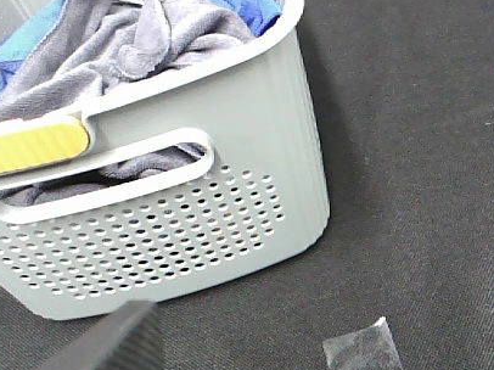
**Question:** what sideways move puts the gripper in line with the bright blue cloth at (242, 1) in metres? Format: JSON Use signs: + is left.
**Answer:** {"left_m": 0.068}

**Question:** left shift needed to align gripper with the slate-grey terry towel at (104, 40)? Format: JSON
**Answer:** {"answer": true}

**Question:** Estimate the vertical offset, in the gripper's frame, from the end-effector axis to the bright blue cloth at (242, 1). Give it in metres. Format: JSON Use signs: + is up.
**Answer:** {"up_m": 0.036}

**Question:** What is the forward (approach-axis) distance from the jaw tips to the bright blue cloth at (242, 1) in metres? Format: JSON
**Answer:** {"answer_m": 0.425}

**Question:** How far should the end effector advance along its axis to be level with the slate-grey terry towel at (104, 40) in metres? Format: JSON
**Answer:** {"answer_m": 0.368}

